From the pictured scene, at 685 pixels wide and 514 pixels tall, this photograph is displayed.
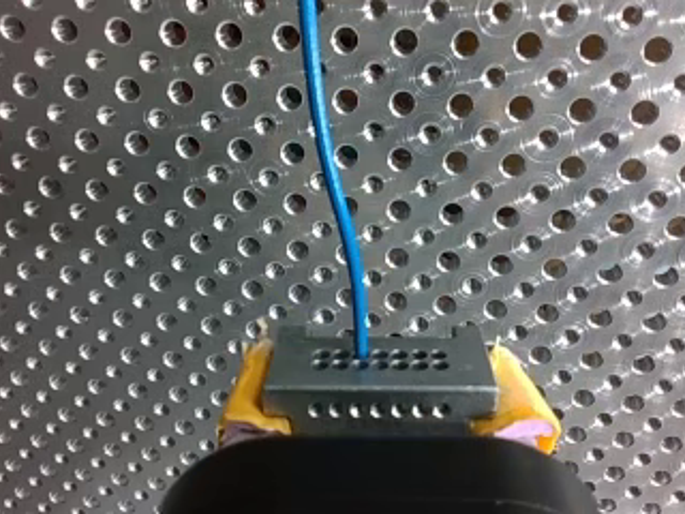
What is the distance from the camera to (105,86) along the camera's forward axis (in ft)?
0.79

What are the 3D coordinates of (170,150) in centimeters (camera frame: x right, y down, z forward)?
(-6.5, -4.0, 24.8)

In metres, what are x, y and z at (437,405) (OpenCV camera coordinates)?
(0.017, 0.026, 0.112)

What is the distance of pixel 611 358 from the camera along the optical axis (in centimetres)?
25.6

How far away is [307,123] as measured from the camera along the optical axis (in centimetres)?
23.5

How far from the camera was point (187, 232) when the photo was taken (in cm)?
26.3

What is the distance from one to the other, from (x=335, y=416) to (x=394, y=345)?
0.02 metres

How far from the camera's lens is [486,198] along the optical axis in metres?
0.23

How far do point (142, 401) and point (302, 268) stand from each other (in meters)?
0.11

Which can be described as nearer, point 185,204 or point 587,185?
point 587,185

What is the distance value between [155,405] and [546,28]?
0.24 metres

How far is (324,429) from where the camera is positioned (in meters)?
0.12

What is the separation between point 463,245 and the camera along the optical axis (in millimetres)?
245

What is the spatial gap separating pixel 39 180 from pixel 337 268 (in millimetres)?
124

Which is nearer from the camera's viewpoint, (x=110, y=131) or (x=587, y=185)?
(x=587, y=185)

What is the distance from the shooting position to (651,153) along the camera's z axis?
0.713 feet

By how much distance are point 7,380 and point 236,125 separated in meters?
0.18

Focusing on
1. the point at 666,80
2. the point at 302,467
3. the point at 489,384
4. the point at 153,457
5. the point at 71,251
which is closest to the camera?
the point at 302,467

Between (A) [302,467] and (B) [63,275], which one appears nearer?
(A) [302,467]

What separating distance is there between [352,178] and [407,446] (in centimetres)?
16.9

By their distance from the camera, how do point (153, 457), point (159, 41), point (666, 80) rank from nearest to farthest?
point (666, 80) → point (159, 41) → point (153, 457)

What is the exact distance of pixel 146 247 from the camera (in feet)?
0.89

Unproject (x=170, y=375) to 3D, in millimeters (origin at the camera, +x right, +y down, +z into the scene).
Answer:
(-79, 55, 300)
